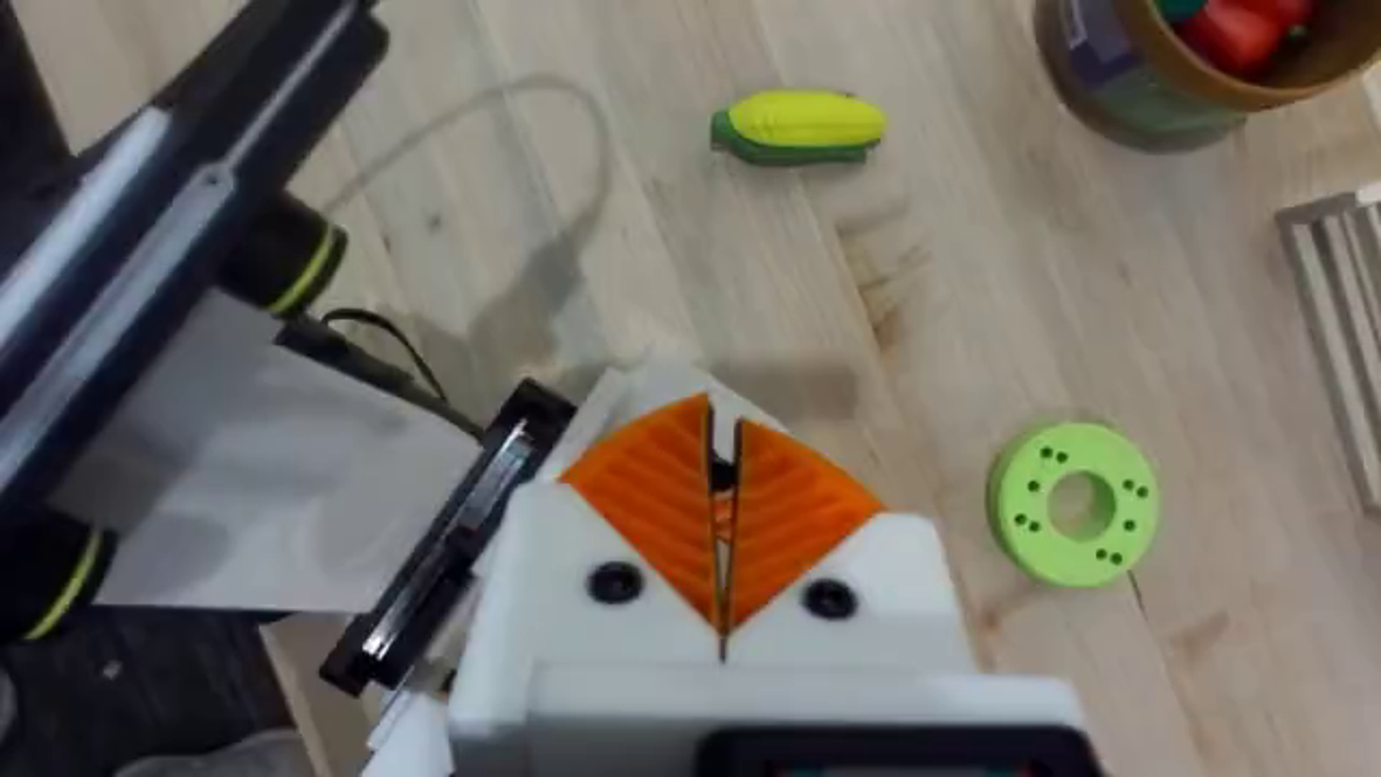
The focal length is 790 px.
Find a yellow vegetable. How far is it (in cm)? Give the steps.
Position in the image: (799, 124)
Edges: (710, 127), (885, 127)
Size in the image = 885 − 710 = 175 px
Real size ≈ 9.2 cm
Distance from the camera = focal length × real size ÷ size in the image = 790 × 9.2 ÷ 175 = 41.5 cm
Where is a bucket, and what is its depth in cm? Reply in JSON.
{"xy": [1157, 78], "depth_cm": 36.6}
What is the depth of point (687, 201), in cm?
42.4
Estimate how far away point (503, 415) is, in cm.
22.7
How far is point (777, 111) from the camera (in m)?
0.40
